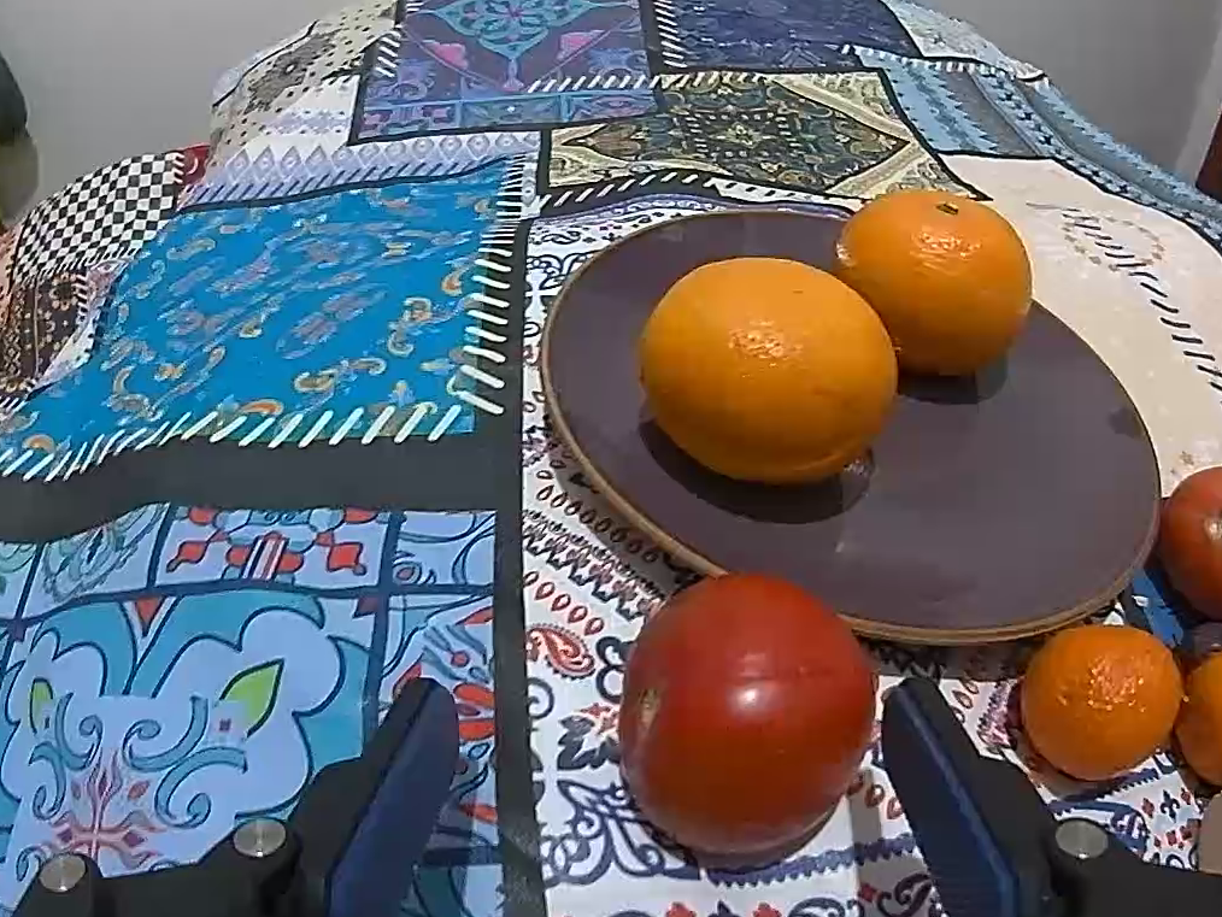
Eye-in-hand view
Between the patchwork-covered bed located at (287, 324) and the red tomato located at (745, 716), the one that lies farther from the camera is the patchwork-covered bed.
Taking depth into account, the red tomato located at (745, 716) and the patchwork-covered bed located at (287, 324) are 0.22 m apart.
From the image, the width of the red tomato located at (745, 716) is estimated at 0.04 m.
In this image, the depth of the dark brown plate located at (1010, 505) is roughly 0.20 m.
